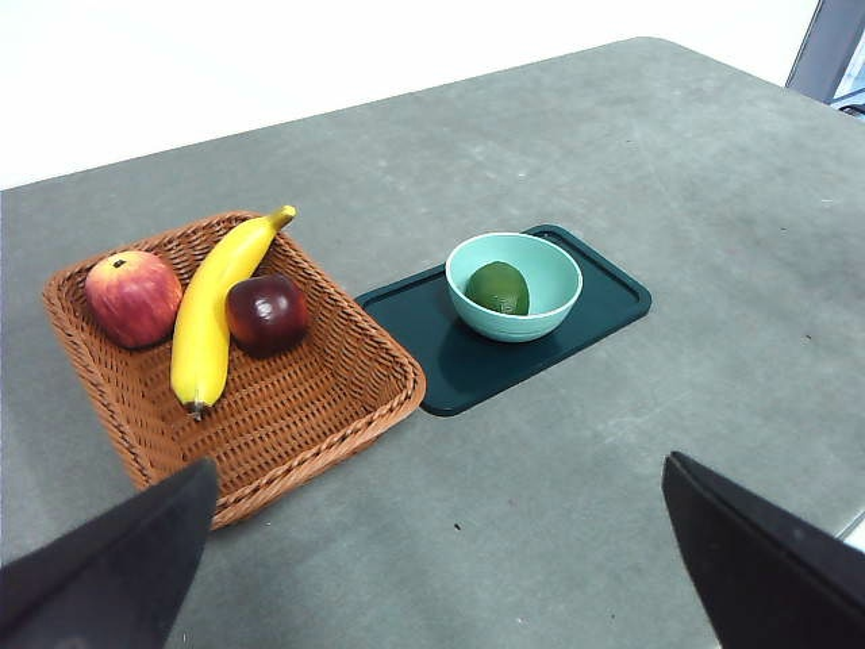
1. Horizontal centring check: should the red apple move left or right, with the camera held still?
right
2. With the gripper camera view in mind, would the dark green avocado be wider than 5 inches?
no
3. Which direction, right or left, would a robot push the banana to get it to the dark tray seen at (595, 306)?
right
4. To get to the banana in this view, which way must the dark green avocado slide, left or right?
left
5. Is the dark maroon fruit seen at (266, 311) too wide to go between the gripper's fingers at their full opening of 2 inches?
yes
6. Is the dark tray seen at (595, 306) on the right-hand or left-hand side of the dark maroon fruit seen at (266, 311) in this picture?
right
